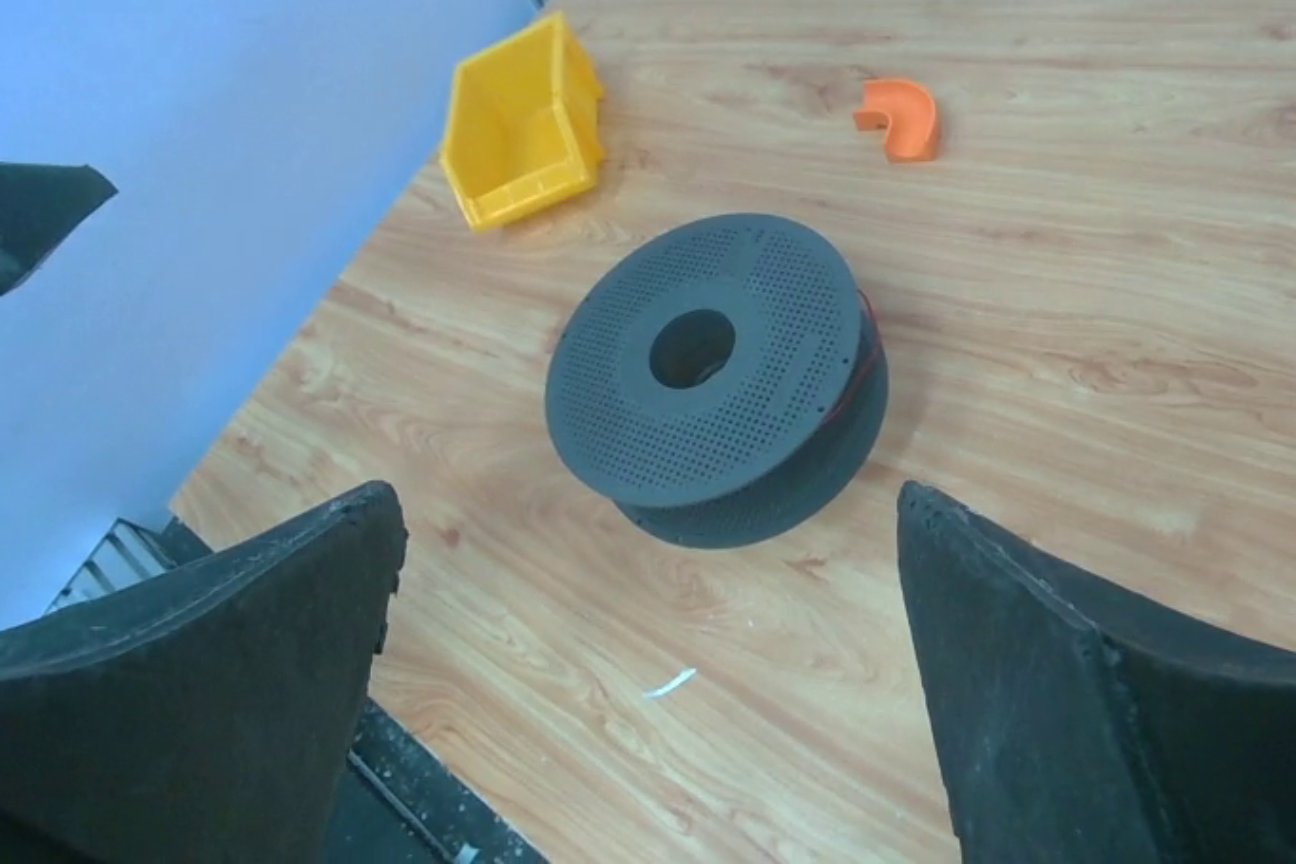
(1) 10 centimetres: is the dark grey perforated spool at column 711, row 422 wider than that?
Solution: yes
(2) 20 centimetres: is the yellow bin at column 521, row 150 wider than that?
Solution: no
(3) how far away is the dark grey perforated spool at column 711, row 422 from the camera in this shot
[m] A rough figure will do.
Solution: approx. 0.44 metres
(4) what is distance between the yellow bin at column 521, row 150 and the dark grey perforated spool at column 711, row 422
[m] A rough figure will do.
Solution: approx. 0.45 metres
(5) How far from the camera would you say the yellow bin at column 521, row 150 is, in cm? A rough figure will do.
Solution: approx. 78 centimetres
